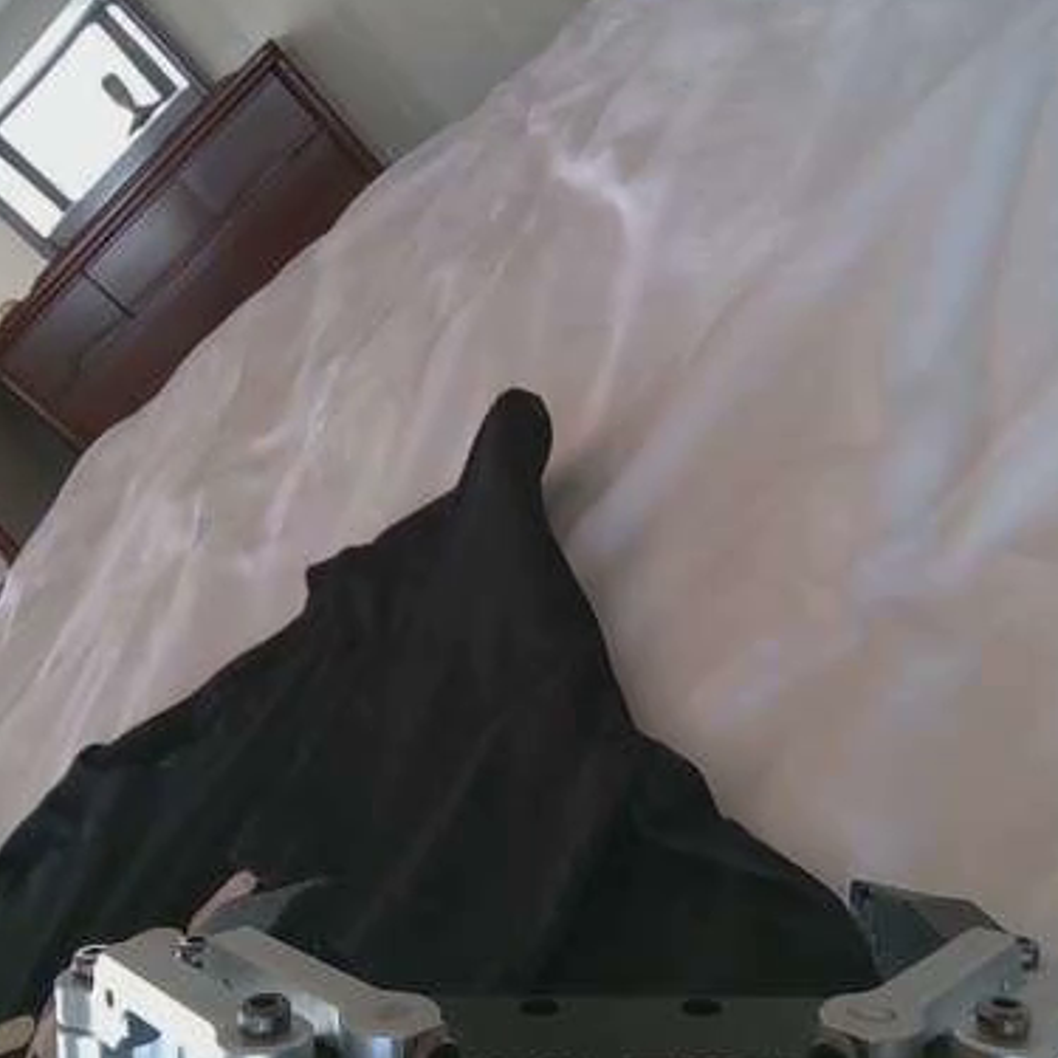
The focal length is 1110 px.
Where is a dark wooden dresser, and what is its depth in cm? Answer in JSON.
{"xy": [255, 176], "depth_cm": 269.9}
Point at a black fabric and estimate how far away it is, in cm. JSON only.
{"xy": [424, 751], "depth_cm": 36.6}
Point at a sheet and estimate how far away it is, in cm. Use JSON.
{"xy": [977, 317], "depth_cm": 31.5}
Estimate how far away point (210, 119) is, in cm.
262.2
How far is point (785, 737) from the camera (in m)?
0.269
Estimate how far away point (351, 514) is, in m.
0.591
